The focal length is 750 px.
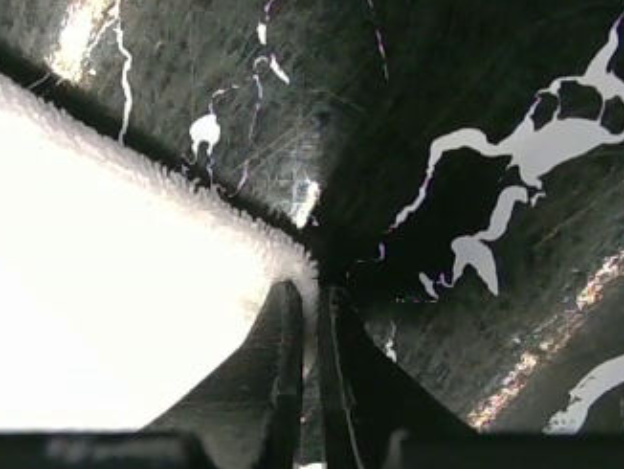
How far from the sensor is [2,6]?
141 mm

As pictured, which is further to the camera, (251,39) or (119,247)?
(119,247)

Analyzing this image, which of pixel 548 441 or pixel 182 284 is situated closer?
pixel 548 441

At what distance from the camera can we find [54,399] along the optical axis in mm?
175

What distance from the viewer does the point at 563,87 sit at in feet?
0.416

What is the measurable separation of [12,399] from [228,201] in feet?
0.250

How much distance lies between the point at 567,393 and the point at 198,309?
77 millimetres

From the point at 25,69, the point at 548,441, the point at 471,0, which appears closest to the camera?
the point at 548,441

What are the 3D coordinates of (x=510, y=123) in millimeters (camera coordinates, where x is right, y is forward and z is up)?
(35, 131, 20)

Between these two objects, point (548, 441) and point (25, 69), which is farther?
point (25, 69)

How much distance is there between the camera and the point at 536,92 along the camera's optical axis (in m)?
0.128

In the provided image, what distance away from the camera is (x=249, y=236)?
150 mm

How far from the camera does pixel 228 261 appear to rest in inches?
5.98

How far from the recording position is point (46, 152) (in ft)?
0.486

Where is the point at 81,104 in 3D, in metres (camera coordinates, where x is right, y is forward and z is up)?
(-0.045, 0.146, 0.026)

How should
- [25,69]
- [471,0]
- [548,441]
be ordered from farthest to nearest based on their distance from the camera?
[25,69] > [471,0] > [548,441]

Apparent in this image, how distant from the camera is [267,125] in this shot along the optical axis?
0.140 metres

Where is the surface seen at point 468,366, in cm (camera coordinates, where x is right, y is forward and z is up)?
(3.2, 15.3, -2.7)

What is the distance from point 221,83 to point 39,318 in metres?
0.068

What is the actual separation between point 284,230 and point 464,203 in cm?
3.5

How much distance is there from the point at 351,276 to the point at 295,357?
0.044 metres

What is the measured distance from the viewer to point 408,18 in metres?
0.127
